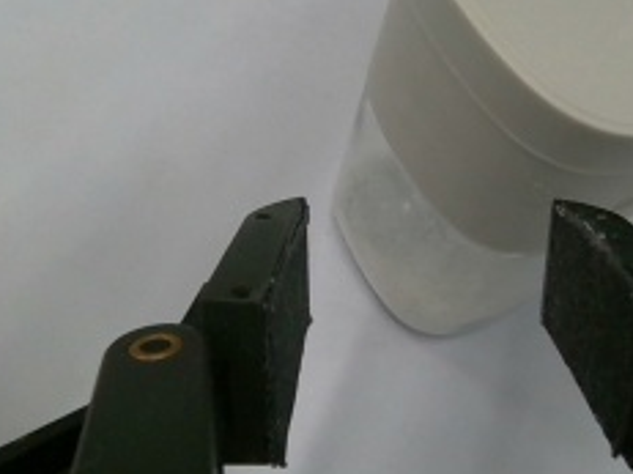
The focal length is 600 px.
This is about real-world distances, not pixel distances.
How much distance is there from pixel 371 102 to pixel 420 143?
0.073 ft

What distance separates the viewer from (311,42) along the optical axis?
0.827 feet

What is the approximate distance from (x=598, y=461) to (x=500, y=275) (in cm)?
7.7

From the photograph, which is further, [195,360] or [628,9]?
[628,9]

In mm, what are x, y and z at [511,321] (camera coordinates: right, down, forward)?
(68, 30, 204)

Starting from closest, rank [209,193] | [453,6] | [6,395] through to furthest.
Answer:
[453,6] < [6,395] < [209,193]

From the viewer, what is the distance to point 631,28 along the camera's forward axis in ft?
0.384

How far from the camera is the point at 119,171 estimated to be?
213 millimetres

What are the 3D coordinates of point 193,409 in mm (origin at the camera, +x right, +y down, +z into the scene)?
(-13, 18, 63)

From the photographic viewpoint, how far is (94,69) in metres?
0.232

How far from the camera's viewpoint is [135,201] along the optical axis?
0.208 metres

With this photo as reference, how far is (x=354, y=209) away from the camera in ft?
0.640

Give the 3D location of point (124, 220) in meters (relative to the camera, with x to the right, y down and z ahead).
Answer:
(-0.063, -0.005, 0.204)

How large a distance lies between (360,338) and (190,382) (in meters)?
0.131

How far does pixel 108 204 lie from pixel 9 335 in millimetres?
51

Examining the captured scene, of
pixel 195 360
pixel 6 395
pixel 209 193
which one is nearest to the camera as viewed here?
pixel 195 360

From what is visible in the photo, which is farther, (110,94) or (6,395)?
(110,94)

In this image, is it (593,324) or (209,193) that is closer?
(593,324)

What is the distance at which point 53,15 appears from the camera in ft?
0.792

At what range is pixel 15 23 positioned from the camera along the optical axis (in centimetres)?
23.7

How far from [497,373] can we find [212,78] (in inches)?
6.05

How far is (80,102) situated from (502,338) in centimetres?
17.3

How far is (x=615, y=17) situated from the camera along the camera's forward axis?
0.118 metres
